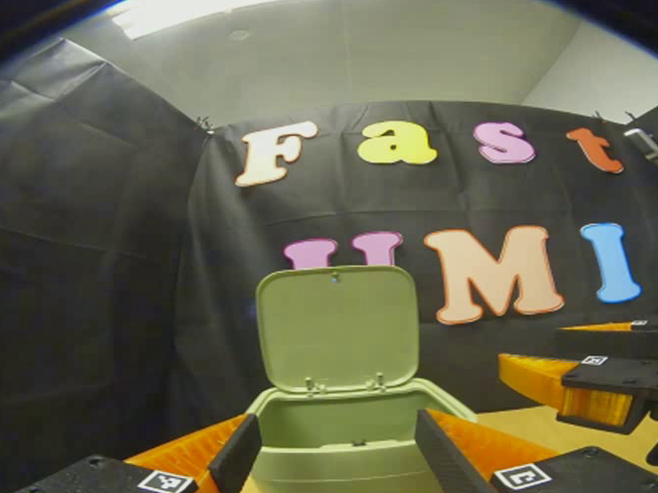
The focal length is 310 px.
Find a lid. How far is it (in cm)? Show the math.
Position in the image: (338, 330)
Endpoints: (259, 334), (417, 323)
Apparent span = √((417 - 259)² + (334 - 323)²) = 158 px
Physical span ≈ 20.1 cm
Depth = focal length · physical span / apparent span = 310 · 20.1 / 158 = 39.4 cm
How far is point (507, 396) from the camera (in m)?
0.742
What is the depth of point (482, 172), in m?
0.807
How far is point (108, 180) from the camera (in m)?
0.610
